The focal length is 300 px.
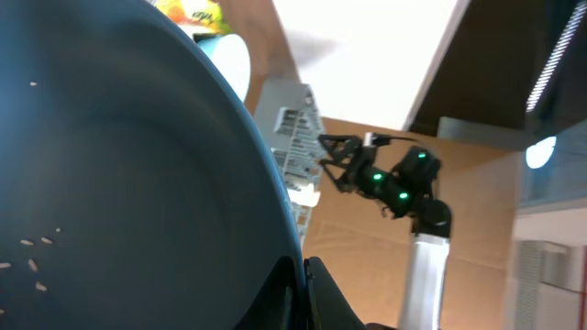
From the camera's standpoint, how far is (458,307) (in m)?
0.998

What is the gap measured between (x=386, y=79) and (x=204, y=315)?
853 mm

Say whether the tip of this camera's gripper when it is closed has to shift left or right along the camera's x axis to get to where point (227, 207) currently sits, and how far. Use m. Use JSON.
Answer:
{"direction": "left", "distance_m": 0.029}

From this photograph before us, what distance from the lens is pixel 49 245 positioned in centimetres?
14.9

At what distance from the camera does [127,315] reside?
0.478ft

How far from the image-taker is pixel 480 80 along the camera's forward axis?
1521 mm

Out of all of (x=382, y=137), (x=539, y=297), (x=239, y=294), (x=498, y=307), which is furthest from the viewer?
(x=539, y=297)

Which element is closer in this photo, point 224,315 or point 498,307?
point 224,315

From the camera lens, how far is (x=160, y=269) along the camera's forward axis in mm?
143

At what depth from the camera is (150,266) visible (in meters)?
0.144

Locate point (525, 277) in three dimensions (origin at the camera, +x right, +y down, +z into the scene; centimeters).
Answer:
(220.5, 107.3, 283.5)

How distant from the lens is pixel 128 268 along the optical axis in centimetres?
14.6

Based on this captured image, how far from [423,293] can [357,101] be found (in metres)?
0.688

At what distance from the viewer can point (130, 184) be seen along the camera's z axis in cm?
14.3

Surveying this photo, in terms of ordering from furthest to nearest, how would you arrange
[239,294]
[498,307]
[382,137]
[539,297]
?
1. [539,297]
2. [498,307]
3. [382,137]
4. [239,294]

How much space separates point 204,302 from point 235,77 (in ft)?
1.314

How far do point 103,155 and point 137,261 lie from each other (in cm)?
5.5

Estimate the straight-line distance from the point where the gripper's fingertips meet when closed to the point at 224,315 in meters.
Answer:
0.062

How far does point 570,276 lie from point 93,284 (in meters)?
3.481

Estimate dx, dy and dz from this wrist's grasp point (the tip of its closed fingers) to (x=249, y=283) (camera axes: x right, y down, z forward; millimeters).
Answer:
(-19, 17, 33)

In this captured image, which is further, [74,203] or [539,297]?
[539,297]

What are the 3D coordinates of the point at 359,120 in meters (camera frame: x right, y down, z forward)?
(0.251, -0.181, 1.187)

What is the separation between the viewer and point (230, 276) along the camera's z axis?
13.3cm

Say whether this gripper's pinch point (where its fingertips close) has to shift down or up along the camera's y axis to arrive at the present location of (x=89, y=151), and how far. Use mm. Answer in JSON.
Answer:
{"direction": "up", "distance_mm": 41}

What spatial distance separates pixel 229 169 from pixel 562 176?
3030 mm

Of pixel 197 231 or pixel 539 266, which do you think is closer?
pixel 197 231

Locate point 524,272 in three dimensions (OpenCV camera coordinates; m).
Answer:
(2.206, 1.033, 2.847)
